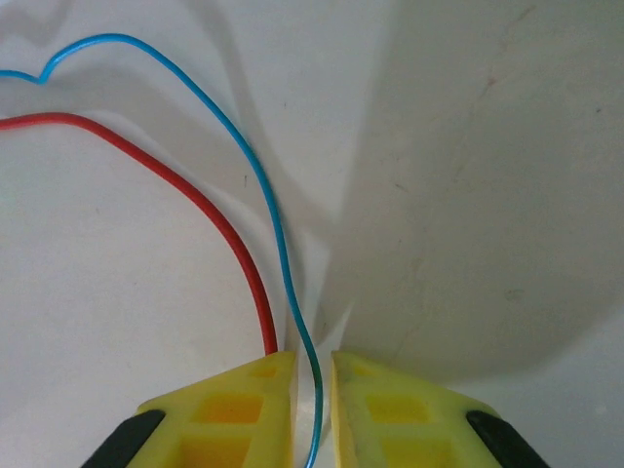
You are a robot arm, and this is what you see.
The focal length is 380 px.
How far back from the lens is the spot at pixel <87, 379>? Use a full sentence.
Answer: The z-distance from the camera to the spot at pixel <87, 379> is 13.0 centimeters.
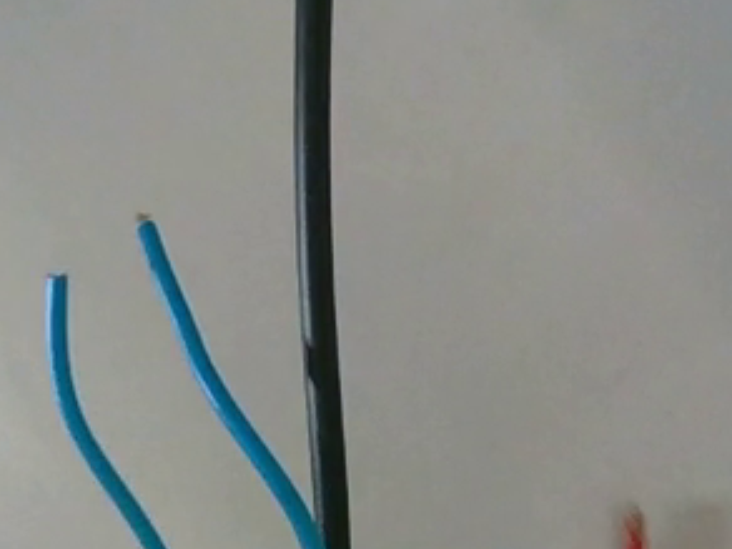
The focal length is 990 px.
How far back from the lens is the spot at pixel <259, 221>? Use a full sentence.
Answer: The z-distance from the camera to the spot at pixel <259, 221> is 15.8 centimeters.
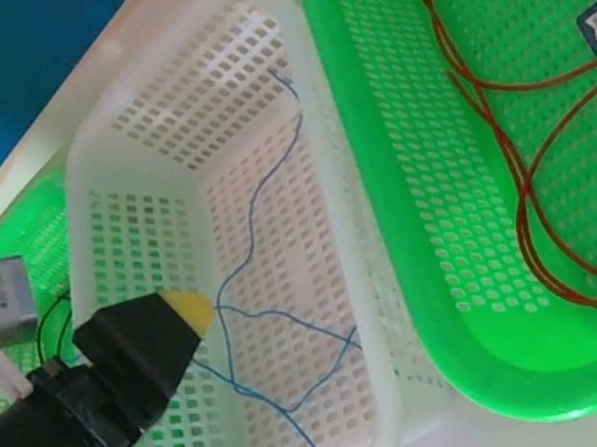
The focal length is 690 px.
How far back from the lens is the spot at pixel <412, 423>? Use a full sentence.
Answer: The z-distance from the camera to the spot at pixel <412, 423> is 34.0 centimeters.
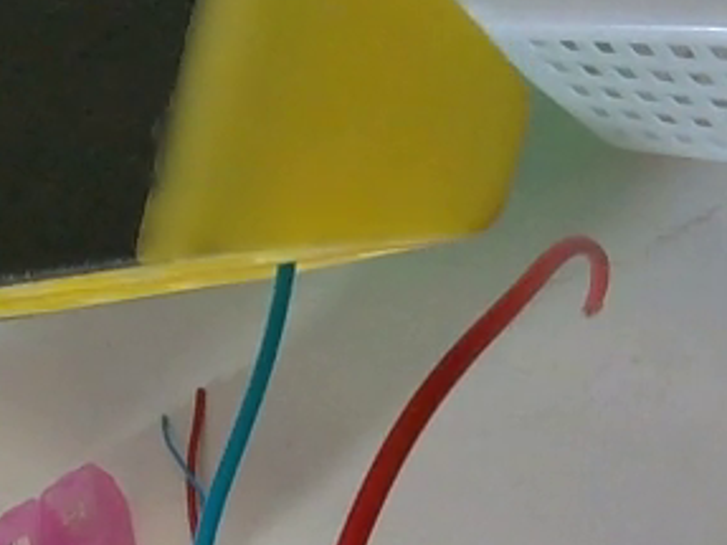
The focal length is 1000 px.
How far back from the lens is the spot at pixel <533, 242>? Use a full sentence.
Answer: The z-distance from the camera to the spot at pixel <533, 242> is 35.0 centimeters.
